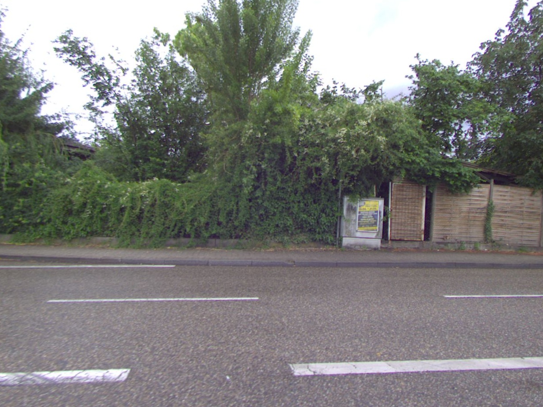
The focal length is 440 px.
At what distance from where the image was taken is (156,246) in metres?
11.9

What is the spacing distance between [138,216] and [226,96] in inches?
161

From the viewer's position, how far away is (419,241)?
43.1 feet

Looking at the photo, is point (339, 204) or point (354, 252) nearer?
point (354, 252)

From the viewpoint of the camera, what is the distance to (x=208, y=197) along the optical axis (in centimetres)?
1192

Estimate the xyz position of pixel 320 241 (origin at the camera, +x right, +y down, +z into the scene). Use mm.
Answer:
(1398, 1037, 12673)

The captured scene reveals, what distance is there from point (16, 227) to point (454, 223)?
1301 cm

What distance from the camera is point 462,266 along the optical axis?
427 inches

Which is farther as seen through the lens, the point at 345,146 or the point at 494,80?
the point at 494,80

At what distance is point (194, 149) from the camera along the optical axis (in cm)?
1674

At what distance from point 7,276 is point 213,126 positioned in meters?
6.53

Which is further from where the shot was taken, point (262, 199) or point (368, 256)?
point (262, 199)

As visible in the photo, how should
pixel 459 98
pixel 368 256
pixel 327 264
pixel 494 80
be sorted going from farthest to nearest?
pixel 494 80 > pixel 459 98 > pixel 368 256 > pixel 327 264

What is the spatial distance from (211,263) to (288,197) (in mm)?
3213

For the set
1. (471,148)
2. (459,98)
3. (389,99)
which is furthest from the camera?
(471,148)

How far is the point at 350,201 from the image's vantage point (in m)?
12.4

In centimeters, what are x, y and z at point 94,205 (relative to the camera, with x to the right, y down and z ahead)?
(-499, 5, 1221)

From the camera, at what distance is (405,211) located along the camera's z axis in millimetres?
13155

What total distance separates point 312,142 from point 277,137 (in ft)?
3.27

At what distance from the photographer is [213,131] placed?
12468 millimetres

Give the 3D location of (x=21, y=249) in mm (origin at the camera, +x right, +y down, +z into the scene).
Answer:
(-6458, 1143, 11159)

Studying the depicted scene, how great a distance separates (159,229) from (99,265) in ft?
8.89

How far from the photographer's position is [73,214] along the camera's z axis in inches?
498
